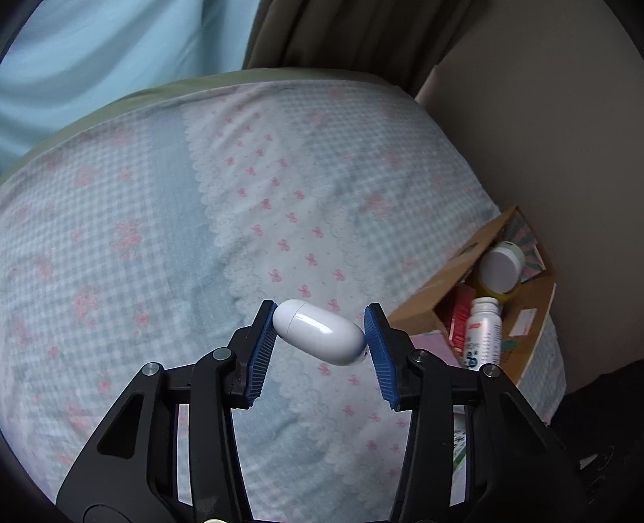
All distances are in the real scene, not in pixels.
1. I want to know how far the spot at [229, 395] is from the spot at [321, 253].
about 25.4 centimeters
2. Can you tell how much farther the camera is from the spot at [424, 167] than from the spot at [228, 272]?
about 17.3 centimeters
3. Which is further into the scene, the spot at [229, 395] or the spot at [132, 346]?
the spot at [132, 346]
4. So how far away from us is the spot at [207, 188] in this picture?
about 30.6 centimeters
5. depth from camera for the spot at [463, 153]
about 68.1 centimeters
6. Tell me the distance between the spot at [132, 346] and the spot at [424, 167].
about 55.5 centimeters
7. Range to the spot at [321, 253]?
about 31.4 centimeters
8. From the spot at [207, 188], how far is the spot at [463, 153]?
about 76.1 centimeters
